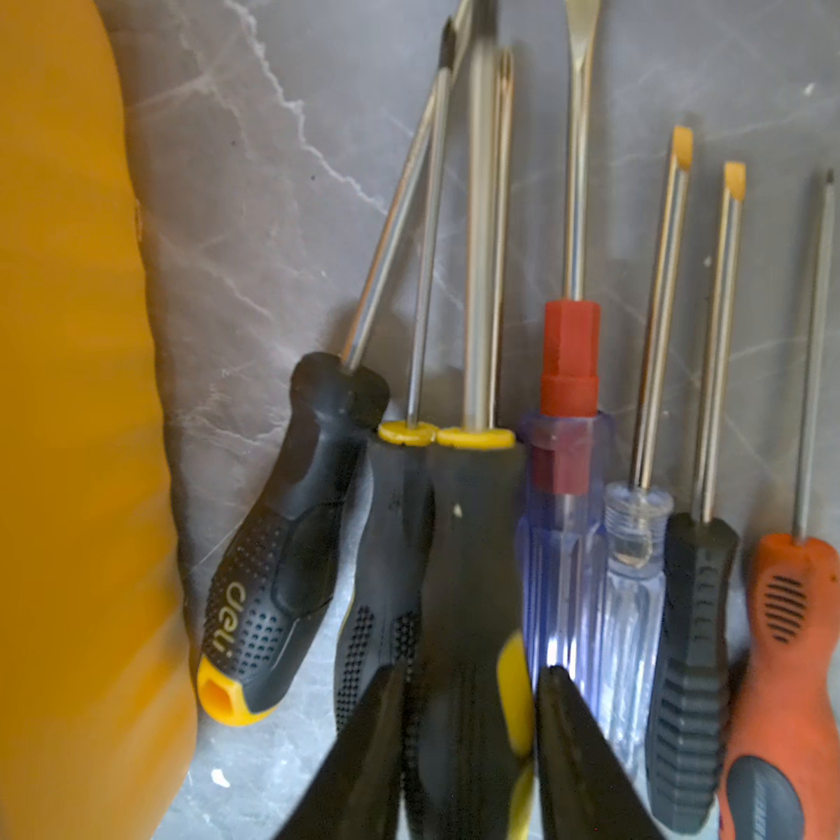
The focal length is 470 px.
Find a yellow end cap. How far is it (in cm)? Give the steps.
Position in the image: (221, 698)
Edges: (196, 678), (255, 722)
Span in the image = sqrt((255 - 196)^2 + (722 - 678)^2) = 74 px
True span: about 1.7 cm
Distance from the camera = focal length * true span / span in the image = 470 * 1.7 / 74 = 10.8 cm
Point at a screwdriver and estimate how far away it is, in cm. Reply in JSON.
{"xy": [781, 794], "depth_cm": 10.4}
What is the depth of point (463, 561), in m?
0.09
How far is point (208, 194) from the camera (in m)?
0.11
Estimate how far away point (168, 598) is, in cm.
11.9
